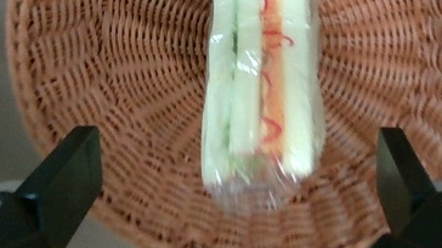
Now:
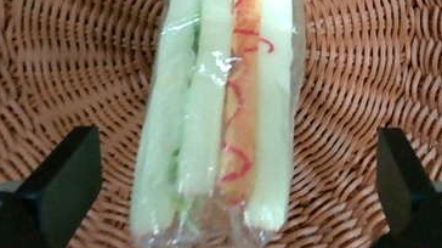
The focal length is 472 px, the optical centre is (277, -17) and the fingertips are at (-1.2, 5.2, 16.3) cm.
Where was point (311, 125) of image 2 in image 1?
[349, 99]
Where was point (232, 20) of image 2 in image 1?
[260, 24]
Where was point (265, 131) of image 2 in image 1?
[290, 105]
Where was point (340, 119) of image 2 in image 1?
[373, 92]
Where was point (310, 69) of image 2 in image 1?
[340, 54]
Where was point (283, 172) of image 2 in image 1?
[308, 134]
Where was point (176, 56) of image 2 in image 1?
[221, 58]
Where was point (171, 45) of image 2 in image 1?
[217, 50]
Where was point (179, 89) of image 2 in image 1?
[225, 81]
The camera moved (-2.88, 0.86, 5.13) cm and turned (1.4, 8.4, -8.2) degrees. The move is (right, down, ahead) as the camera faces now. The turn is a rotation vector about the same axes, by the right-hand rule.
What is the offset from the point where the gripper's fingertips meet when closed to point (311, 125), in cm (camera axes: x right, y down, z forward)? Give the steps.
In image 1: (349, 99)
Lens distortion: small
With the camera's turn undone = (349, 99) rotated by (-1.4, -8.4, 8.2) degrees = (262, 114)
Shift in x = 262 - 311 = -49 px
Pixels from centre = 262 - 277 = -15 px
Depth = (focal length * move right - pixels from centre * move ahead) / shift = (472 * (-2.88) - (-15) * 5.13) / (-49) = (-1359.36 - (-76.95)) / (-49) = -1282.41 / (-49) = 26.2 cm
Right of the camera = (x - centre x) * depth / focal length = (311 - 277) * 26.2 / 472 = 1.9 cm
Down from the camera = (y - centre y) * depth / focal length = (125 - (-17)) * 26.2 / 472 = 7.9 cm
From the fingertips = (right, down, depth) - fingertips = (1.9, 7.9, 26.2) - (-1.2, 5.2, 16.3) = (3.1, 2.7, 9.9) cm
Between the fingers? no
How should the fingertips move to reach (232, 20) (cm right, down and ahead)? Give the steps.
In image 1: (260, 24)
Lens distortion: small
With the camera's turn undone = (260, 24) rotated by (-1.4, -8.4, 8.2) degrees = (183, 29)
Shift in x = 183 - 232 = -49 px
Pixels from centre = 183 - 277 = -94 px
Depth = (focal length * move right - pixels from centre * move ahead) / shift = (472 * (-2.88) - (-94) * 5.13) / (-49) = (-1359.36 - (-482.22)) / (-49) = -877.14 / (-49) = 17.9 cm
Right of the camera = (x - centre x) * depth / focal length = (232 - 277) * 17.9 / 472 = -1.7 cm
Down from the camera = (y - centre y) * depth / focal length = (20 - (-17)) * 17.9 / 472 = 1.4 cm
From the fingertips = (right, down, depth) - fingertips = (-1.7, 1.4, 17.9) - (-1.2, 5.2, 16.3) = (-0.5, -3.8, 1.6) cm
Between the fingers? no
